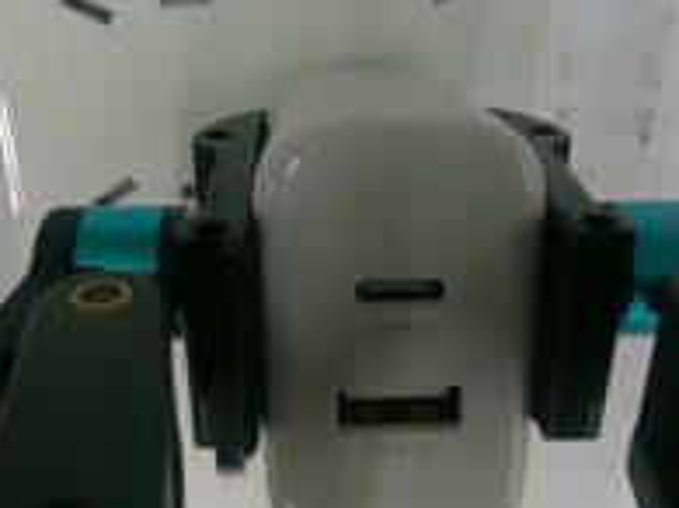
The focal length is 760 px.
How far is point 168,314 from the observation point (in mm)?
70

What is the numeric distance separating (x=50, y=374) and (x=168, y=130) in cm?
6.0

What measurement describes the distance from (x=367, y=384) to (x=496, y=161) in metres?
0.03

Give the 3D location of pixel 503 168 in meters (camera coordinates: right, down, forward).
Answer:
(0.017, -0.009, 0.081)

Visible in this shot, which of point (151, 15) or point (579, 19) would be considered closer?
point (151, 15)

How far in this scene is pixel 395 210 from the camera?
8.1 centimetres

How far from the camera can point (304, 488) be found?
0.09 metres

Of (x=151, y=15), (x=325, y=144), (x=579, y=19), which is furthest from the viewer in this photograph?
(x=579, y=19)

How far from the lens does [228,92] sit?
113mm

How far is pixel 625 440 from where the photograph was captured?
0.18 m

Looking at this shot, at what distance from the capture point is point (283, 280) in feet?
0.27

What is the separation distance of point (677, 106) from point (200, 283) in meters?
0.12

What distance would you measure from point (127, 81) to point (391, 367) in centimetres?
5.9

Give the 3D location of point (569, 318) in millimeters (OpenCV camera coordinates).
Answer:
(24, 7, 80)

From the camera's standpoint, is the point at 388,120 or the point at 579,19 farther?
the point at 579,19

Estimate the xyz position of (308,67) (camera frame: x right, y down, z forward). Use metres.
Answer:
(-0.005, -0.028, 0.113)

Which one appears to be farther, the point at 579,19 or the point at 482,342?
the point at 579,19

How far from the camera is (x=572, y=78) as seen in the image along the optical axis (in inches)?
5.87

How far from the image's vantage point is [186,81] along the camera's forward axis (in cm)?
11.2

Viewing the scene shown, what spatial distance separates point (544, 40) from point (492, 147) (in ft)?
0.15

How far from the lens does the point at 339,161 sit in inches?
3.10

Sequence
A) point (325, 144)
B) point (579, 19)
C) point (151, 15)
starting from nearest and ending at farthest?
point (325, 144) < point (151, 15) < point (579, 19)

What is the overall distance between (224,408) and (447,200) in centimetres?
3.3
